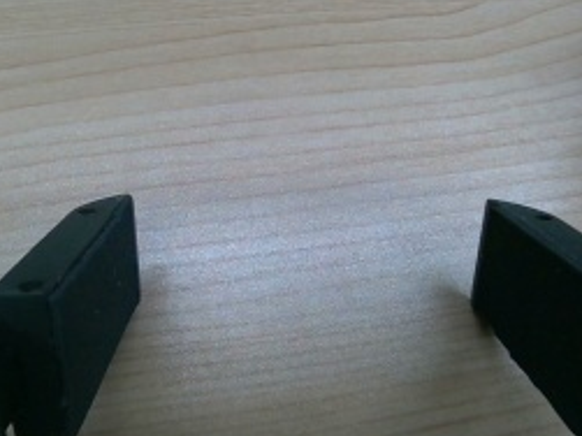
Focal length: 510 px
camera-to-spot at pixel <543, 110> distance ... 13.7 centimetres
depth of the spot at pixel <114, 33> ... 13.9 centimetres
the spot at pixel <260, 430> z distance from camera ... 9.7 centimetres
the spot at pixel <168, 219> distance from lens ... 11.5 centimetres
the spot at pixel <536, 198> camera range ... 12.4 centimetres
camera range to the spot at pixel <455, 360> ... 10.6 centimetres
